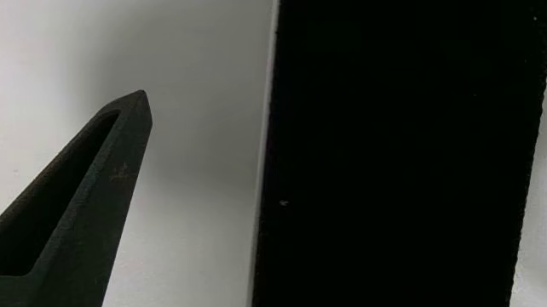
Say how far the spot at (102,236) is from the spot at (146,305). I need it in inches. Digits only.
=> 2.5
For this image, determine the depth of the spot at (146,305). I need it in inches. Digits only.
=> 6.0
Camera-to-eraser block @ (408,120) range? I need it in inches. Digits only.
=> 4.0
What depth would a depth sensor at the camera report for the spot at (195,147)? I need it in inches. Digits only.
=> 5.7
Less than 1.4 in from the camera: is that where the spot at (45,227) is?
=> no
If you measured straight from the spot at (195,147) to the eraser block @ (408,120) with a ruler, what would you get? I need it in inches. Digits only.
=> 2.5
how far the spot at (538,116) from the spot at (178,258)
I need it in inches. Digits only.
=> 3.8
